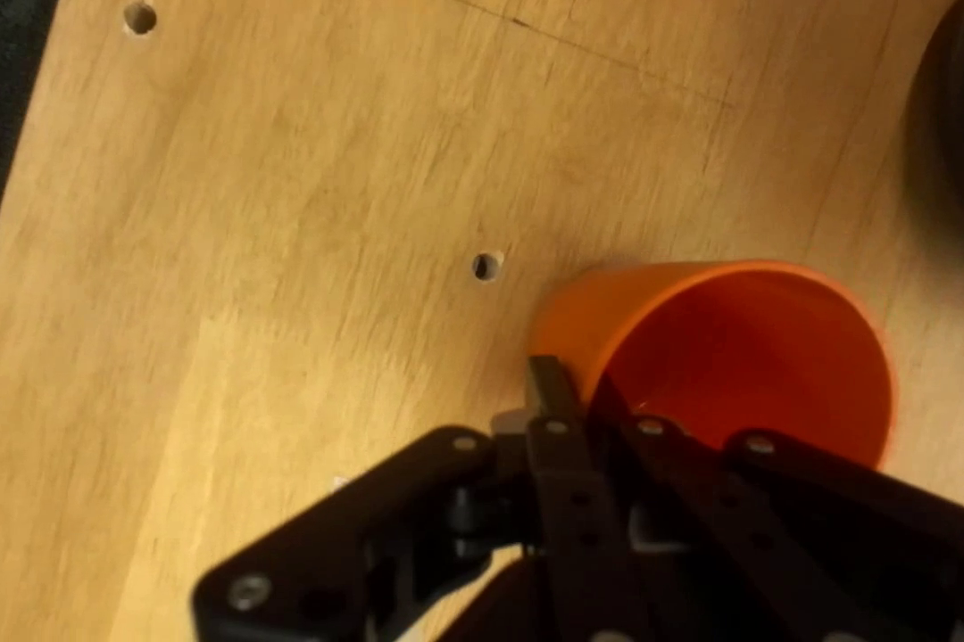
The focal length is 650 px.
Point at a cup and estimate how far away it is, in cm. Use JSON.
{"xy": [749, 339], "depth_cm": 19.8}
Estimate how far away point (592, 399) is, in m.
0.15
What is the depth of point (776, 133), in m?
0.23
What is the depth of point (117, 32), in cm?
20.1
